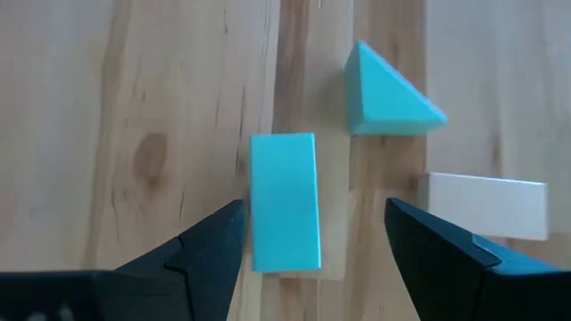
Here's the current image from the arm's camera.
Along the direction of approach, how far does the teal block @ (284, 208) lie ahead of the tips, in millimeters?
16 millimeters
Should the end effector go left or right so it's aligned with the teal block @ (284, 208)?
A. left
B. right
A. left
